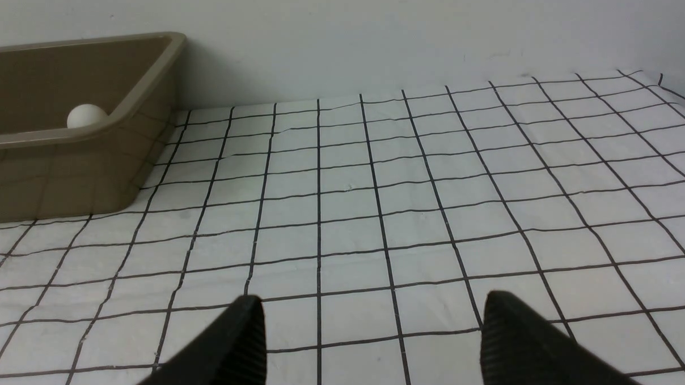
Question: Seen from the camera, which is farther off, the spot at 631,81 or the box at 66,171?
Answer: The spot at 631,81 is the farther one.

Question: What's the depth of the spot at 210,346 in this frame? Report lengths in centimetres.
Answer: It's roughly 9.1 centimetres from the lens.

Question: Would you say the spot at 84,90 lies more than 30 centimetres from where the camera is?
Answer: Yes

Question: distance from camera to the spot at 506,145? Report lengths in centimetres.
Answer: The spot at 506,145 sits about 46.0 centimetres away.

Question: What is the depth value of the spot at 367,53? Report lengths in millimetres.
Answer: Maybe 558 millimetres.

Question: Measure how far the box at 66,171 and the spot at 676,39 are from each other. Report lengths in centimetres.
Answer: I get 60.7 centimetres.

